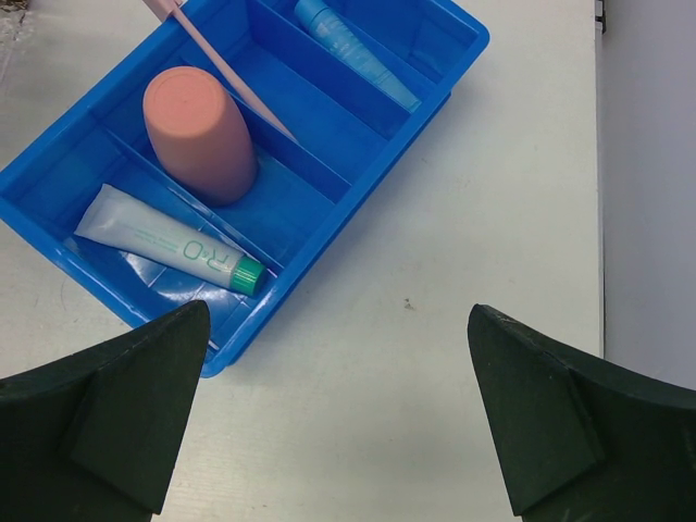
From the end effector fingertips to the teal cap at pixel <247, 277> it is 19.8 cm.
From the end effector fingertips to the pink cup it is 19.2 cm.
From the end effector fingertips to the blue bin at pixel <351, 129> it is 28.9 cm.
